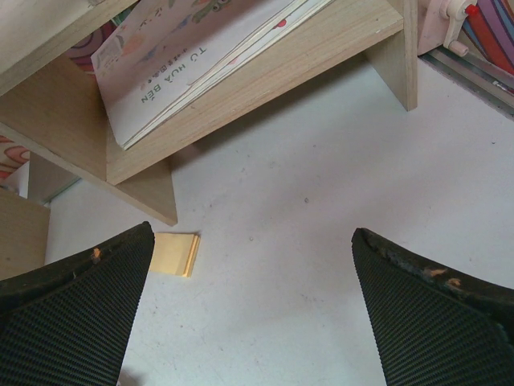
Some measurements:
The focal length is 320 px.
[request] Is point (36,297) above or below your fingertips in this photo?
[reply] below
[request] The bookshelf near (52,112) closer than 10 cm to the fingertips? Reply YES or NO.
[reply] NO
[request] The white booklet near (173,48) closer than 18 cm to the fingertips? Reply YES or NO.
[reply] NO
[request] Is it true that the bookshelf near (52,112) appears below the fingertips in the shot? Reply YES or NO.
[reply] NO
